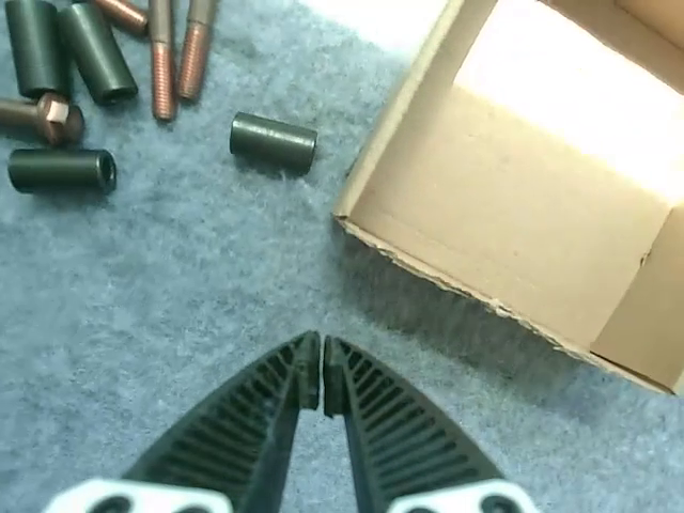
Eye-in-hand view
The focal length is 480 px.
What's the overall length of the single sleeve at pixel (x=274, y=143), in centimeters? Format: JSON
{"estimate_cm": 3.4}
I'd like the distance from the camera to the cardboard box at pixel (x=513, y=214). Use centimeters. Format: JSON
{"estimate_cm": 22.4}
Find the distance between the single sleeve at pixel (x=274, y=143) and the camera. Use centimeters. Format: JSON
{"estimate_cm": 19.7}
